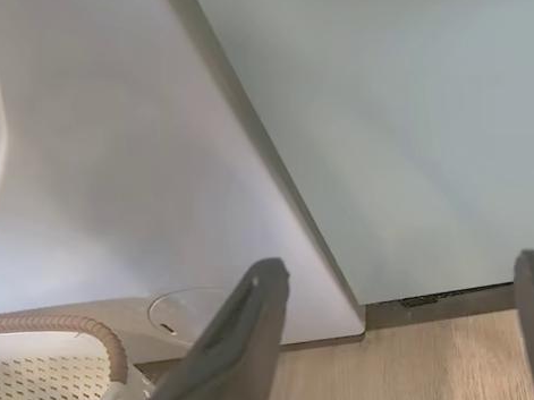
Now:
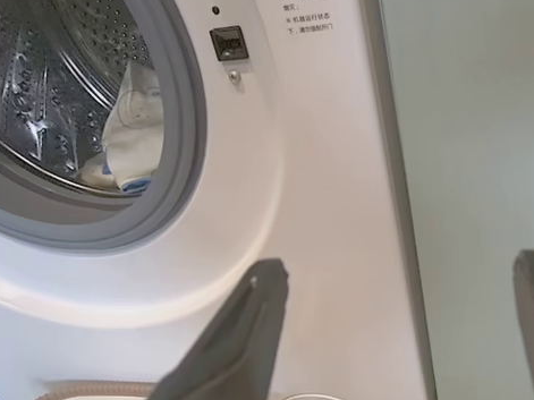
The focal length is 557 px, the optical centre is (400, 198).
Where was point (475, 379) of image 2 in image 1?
[379, 235]
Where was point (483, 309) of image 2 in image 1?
[362, 147]
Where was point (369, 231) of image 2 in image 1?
[150, 63]
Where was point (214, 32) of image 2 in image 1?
out of view
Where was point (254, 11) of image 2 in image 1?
out of view
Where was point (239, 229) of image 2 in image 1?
out of view
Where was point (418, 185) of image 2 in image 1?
out of view
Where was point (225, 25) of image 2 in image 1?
out of view
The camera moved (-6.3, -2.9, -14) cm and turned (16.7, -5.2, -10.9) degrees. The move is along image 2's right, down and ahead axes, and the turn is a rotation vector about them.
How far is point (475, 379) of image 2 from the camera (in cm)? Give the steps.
Match in image 1: (379, 235)
Lens distortion: small
With the camera's turn undone = (379, 235) rotated by (-16.7, 5.2, 10.9) degrees = (407, 405)
Parallax in x = 407 - 475 = -68 px
Pixels from centre = 407 - 400 = 7 px
Depth = (focal length · move right - pixels from centre · move ahead) / parallax = (557 · (-6.3) - 7 · (-14)) / (-68) = (-3509.1 - (-98)) / (-68) = -3411.1 / (-68) = 50.2 cm
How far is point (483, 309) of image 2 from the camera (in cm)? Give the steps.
Match in image 1: (362, 147)
Lens distortion: small
With the camera's turn undone = (362, 147) rotated by (-16.7, 5.2, 10.9) degrees = (407, 309)
Parallax in x = 407 - 483 = -76 px
Pixels from centre = 407 - 400 = 7 px
Depth = (focal length · move right - pixels from centre · move ahead) / parallax = (557 · (-6.3) - 7 · (-14)) / (-76) = (-3509.1 - (-98)) / (-76) = -3411.1 / (-76) = 44.9 cm
